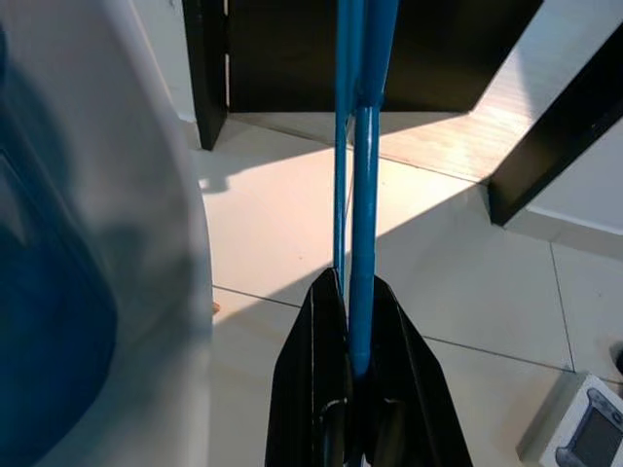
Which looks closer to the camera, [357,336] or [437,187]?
[357,336]

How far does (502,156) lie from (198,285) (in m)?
1.120

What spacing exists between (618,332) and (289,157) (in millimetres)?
940

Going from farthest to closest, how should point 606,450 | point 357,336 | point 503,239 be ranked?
1. point 503,239
2. point 606,450
3. point 357,336

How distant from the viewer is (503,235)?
105.7 centimetres

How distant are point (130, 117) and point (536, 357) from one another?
3.157 feet

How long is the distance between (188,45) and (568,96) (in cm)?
82.8

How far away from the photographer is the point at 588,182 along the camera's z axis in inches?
34.90

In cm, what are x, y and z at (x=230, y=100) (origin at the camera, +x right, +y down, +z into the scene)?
(-22.5, -34.3, 106.3)

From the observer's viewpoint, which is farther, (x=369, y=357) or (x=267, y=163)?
(x=267, y=163)

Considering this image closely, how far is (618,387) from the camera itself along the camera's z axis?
89.6 cm

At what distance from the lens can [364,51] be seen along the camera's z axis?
0.061 metres

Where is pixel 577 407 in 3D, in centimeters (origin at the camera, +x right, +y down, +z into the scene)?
(55.1, 37.6, 81.2)

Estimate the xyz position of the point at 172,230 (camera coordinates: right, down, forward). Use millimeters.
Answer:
(-129, 3, 361)

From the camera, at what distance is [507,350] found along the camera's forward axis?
0.891 m

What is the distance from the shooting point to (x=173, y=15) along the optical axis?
74.5 cm

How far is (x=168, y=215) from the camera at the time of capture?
0.356 m

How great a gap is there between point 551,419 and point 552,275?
1.189ft

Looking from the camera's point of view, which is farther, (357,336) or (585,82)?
(585,82)

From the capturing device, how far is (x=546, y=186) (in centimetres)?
91.7

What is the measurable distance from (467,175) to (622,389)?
63.6 cm

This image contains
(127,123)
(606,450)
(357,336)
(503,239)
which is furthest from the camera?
(503,239)

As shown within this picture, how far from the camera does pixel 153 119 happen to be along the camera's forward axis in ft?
1.069
